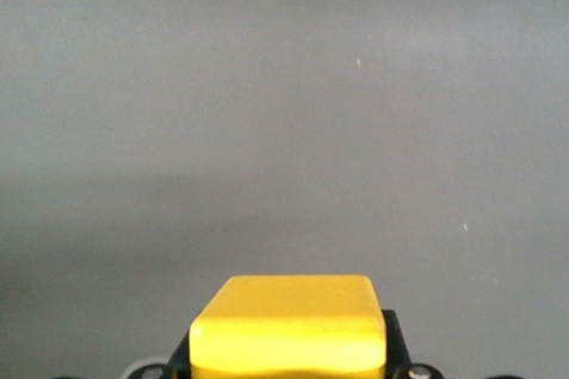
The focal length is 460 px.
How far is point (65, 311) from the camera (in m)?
0.584
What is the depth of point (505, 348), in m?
0.606
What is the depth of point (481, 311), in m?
0.592
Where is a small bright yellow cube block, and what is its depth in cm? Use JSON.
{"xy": [289, 348], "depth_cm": 11.4}
